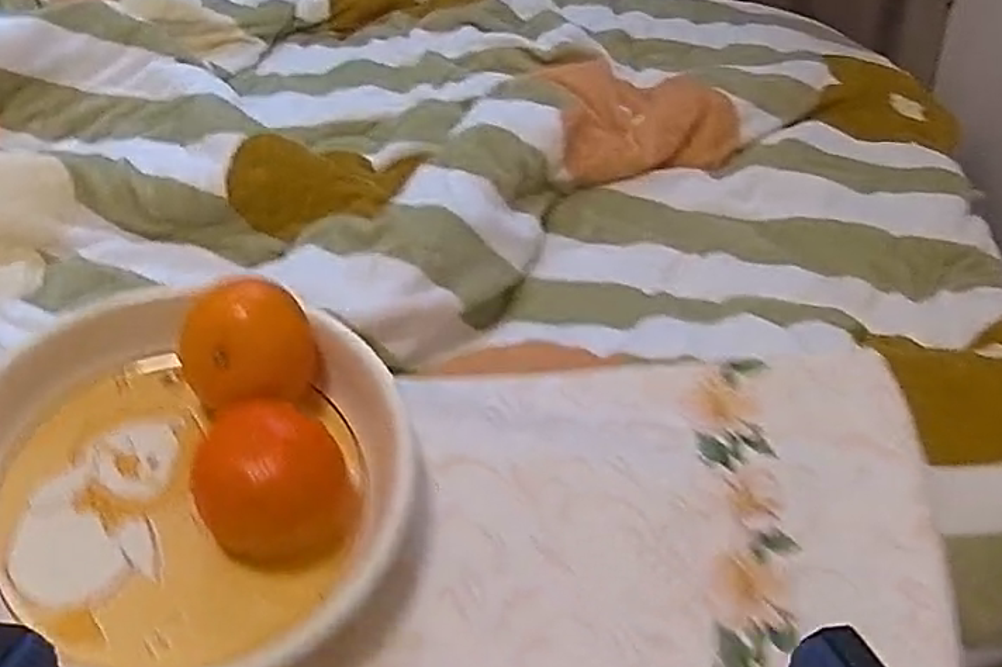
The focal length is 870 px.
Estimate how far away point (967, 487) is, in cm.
47.1
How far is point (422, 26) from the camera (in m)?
1.022
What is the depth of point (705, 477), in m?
0.359
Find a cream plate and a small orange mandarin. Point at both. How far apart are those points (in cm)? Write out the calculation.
Cream plate: at (68, 525), depth ~ 33.7 cm
Small orange mandarin: at (248, 341), depth ~ 34.2 cm
Difference across the image ~ 10.9 cm
Depth difference = 34.2 - 33.7 = 0.5 cm
Straight-line distance = sqrt(difference across the image**2 + depth difference**2) = sqrt(10.9**2 + 0.5**2) = 10.9 cm
